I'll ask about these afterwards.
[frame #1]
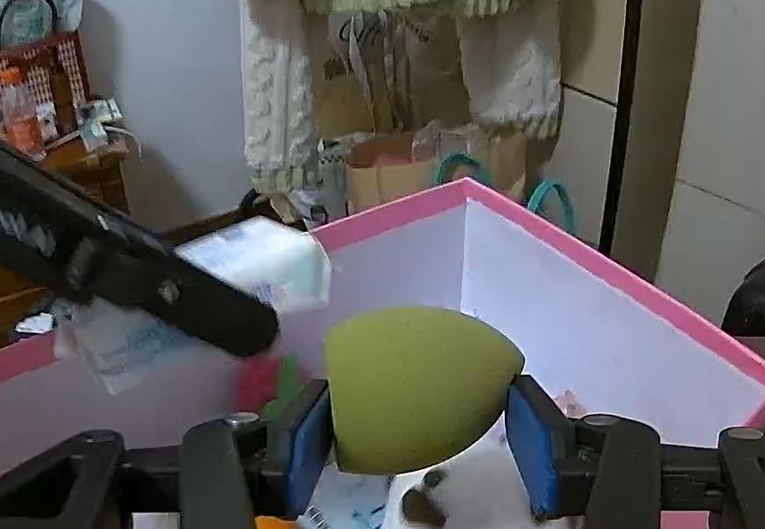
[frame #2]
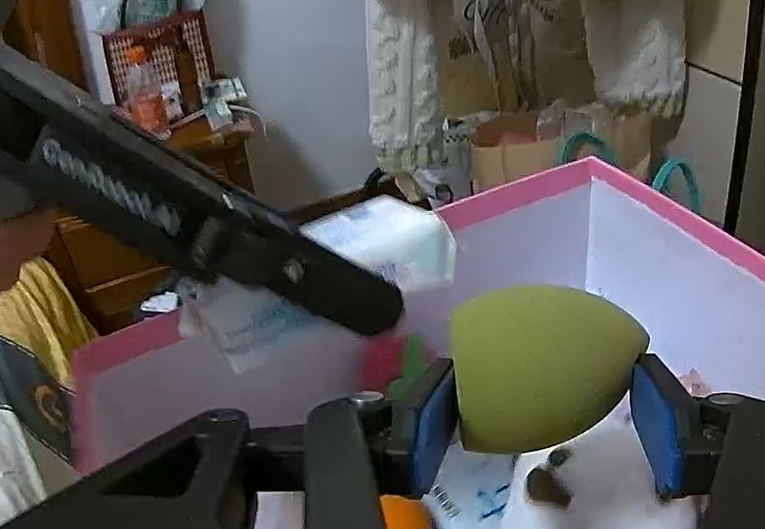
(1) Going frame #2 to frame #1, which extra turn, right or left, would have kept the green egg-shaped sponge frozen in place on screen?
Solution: Left
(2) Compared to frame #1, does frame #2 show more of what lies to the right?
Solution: No
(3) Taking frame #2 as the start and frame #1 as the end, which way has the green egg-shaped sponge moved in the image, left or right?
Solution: Left
